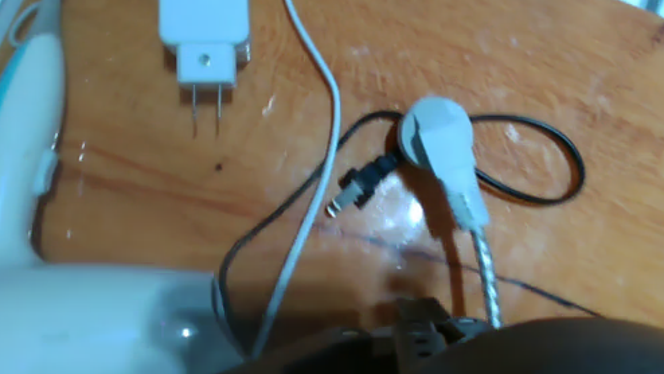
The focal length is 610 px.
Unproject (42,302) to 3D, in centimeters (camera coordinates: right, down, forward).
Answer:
(-12.3, 4.9, 25.8)

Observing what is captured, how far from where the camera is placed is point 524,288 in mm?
328

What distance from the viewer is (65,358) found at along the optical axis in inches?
9.90

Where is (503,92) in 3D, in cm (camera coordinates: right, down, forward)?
(9.5, -5.3, 34.0)

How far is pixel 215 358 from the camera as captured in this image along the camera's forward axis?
0.267 metres

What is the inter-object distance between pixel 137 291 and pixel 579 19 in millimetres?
276

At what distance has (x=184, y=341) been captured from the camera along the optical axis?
264mm

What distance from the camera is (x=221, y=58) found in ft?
0.962

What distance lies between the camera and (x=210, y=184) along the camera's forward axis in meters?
0.329

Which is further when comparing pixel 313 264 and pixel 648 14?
pixel 648 14

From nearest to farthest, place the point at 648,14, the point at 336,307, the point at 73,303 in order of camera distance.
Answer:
the point at 73,303
the point at 336,307
the point at 648,14

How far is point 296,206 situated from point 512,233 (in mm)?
117

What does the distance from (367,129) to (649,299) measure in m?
0.174

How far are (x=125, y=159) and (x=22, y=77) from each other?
65 mm

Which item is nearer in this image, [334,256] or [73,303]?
[73,303]

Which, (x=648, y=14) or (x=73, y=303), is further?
(x=648, y=14)

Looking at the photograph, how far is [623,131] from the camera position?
33.9cm

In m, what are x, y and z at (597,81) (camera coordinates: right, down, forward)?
(0.147, -0.059, 0.342)

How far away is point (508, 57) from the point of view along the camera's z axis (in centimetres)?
34.2

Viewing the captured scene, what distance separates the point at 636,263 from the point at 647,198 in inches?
1.40

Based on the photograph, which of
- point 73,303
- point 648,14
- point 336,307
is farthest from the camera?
point 648,14

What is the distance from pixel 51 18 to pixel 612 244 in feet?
1.067

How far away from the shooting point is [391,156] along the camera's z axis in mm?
320
